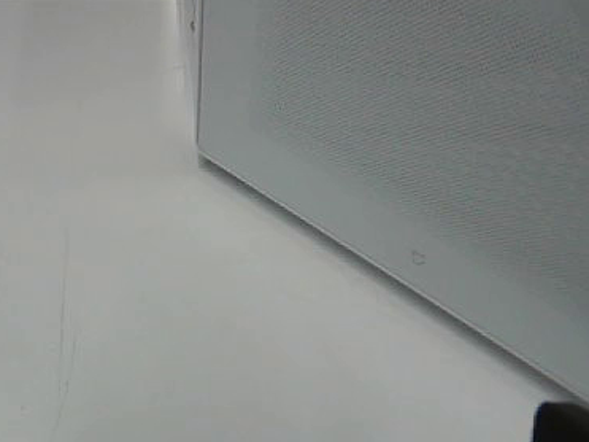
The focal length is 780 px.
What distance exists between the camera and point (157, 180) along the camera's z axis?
535 mm

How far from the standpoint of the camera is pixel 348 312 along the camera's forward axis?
47.2 cm

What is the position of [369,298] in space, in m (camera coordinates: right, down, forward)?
(0.045, 0.047, 0.481)

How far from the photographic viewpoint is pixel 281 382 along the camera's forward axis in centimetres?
43.3

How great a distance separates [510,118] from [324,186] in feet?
0.436

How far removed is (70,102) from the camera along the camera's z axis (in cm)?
58.5

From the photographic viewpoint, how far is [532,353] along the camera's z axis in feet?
1.424

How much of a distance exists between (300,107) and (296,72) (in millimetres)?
21

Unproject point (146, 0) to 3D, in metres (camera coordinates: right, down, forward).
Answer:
(-0.131, -0.195, 0.693)

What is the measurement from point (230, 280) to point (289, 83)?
0.127 meters

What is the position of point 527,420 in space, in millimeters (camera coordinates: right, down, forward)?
(123, 107, 434)

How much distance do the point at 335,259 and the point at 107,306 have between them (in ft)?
0.480

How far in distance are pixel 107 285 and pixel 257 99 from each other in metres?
0.144

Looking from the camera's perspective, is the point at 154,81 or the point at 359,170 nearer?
the point at 359,170

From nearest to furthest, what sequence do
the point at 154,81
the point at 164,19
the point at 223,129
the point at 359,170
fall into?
the point at 359,170, the point at 223,129, the point at 154,81, the point at 164,19

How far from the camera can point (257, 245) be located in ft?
1.646

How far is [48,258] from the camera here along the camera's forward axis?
47.6 cm

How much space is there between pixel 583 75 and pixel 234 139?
0.229 m

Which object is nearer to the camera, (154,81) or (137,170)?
(137,170)

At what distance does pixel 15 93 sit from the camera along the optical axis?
0.586m

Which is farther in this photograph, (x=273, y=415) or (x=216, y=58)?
(x=216, y=58)

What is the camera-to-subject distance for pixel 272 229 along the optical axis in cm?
51.3

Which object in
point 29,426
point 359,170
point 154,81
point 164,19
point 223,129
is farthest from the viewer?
point 164,19
